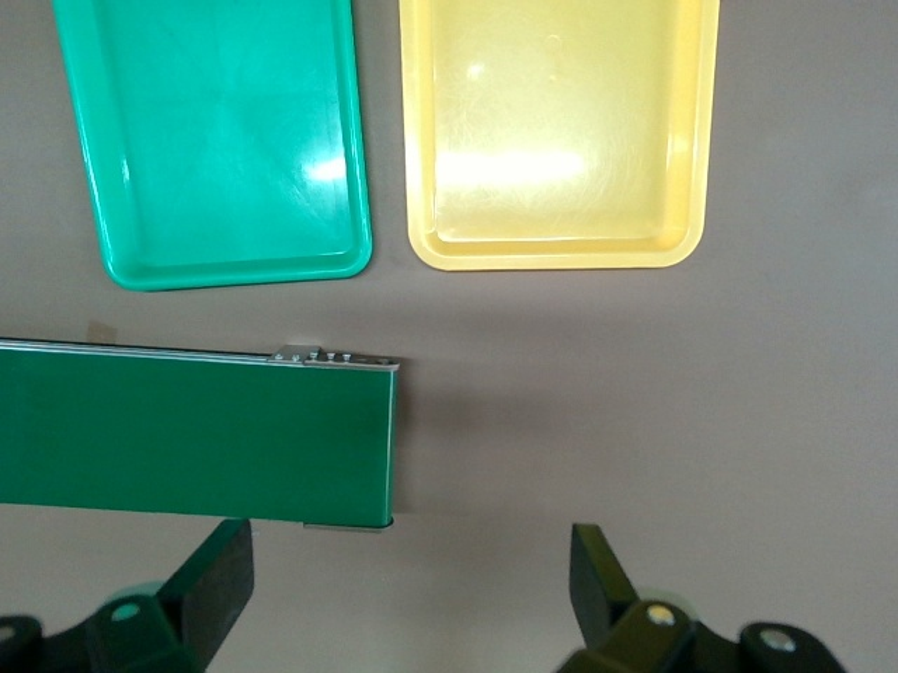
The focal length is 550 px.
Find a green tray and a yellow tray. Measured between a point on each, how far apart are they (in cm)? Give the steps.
Green tray: pixel (219, 118), depth ≈ 49.8 cm
Yellow tray: pixel (559, 112), depth ≈ 49.0 cm
Offset in the image plane ≈ 31.1 cm
Depth offset = 49.8 - 49.0 = 0.8 cm
Distance = sqrt(offset in the image plane^2 + depth offset^2) = sqrt(31.1^2 + 0.8^2) = 31.1 cm
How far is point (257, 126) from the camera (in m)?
0.498
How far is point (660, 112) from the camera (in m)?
0.488
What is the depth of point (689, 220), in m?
0.488
